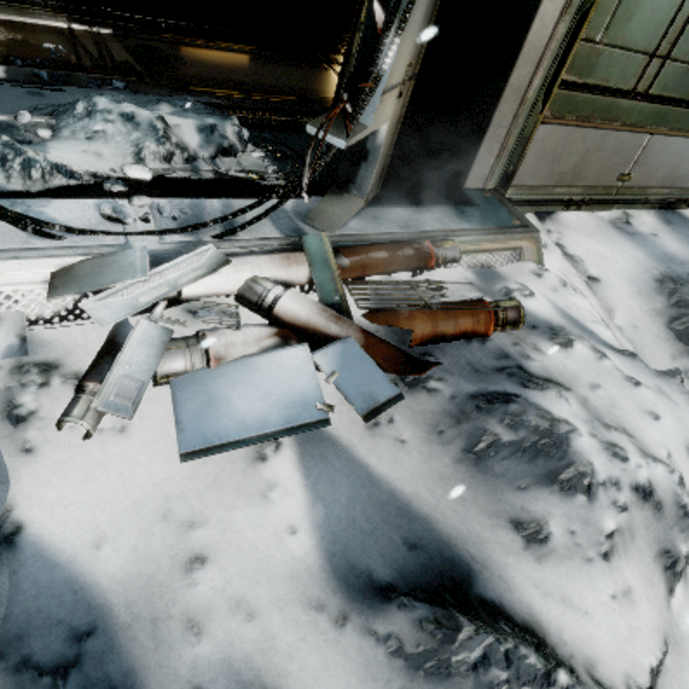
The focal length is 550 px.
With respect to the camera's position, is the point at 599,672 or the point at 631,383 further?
the point at 631,383

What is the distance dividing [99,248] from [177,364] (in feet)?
3.30

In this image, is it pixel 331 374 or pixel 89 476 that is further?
pixel 331 374

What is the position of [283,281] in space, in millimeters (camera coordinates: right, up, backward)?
(-410, 458, -3852)

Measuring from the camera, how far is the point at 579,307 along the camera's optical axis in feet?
15.8

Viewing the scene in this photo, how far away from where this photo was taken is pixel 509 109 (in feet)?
16.1

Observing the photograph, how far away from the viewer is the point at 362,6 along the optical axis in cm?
394

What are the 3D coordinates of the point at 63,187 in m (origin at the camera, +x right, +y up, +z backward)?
(-1.90, 1.09, -3.87)

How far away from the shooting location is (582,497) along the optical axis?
3.06 meters

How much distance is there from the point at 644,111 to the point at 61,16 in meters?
7.22

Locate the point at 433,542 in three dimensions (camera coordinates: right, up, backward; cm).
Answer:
(48, -102, -301)

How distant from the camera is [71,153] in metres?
4.05

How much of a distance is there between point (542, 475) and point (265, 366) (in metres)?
1.70

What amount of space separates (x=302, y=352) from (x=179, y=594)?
4.42 feet

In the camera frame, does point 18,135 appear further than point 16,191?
Yes

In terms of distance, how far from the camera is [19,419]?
2.95 meters

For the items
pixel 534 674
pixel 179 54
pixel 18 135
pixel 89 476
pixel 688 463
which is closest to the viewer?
pixel 534 674

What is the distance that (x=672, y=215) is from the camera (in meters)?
7.03

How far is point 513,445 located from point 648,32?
4.22 metres

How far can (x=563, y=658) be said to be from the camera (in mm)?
2559

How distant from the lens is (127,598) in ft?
8.61

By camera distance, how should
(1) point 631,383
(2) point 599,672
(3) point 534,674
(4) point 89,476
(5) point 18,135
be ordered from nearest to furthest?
(3) point 534,674, (2) point 599,672, (4) point 89,476, (1) point 631,383, (5) point 18,135

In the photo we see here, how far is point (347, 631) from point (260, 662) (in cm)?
39
